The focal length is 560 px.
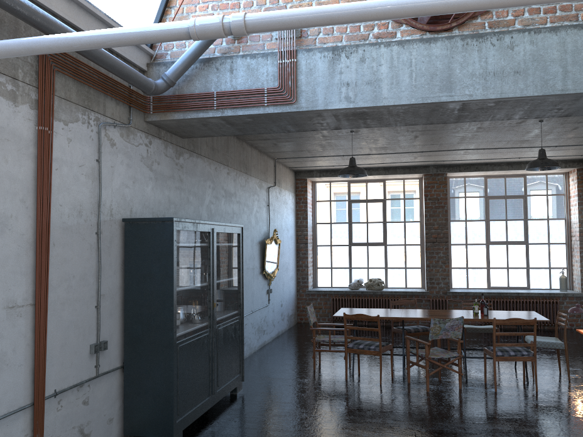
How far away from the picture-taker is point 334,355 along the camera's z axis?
1004 cm

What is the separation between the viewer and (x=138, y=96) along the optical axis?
6.17 m

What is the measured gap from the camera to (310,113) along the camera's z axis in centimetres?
602

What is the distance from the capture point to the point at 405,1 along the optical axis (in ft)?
8.31

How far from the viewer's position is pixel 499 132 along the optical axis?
378 inches

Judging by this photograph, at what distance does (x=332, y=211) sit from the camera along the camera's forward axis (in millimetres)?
14997

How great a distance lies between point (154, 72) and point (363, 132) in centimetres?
425

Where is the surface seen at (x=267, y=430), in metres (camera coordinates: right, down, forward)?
(-0.26, 2.29, 6.04)

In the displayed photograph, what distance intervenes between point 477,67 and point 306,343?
7.22 metres

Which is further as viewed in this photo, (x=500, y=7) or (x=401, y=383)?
(x=401, y=383)

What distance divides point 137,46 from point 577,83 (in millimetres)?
4520

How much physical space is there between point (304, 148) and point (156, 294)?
6033mm

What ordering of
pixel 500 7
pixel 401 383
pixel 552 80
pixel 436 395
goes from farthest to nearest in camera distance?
1. pixel 401 383
2. pixel 436 395
3. pixel 552 80
4. pixel 500 7

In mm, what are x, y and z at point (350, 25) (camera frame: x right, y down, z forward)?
(626, -2059, 5934)

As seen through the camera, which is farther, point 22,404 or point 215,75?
point 215,75

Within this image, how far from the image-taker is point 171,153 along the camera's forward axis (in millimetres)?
7003

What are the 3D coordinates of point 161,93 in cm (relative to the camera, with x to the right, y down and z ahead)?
(-141, -137, 604)

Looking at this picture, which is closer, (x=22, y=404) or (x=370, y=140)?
(x=22, y=404)

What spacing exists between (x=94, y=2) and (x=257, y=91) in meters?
1.82

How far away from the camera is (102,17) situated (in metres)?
5.30

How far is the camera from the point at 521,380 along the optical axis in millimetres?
8177

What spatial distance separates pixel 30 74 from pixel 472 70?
160 inches

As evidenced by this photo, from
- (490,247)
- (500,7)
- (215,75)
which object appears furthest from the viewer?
(490,247)
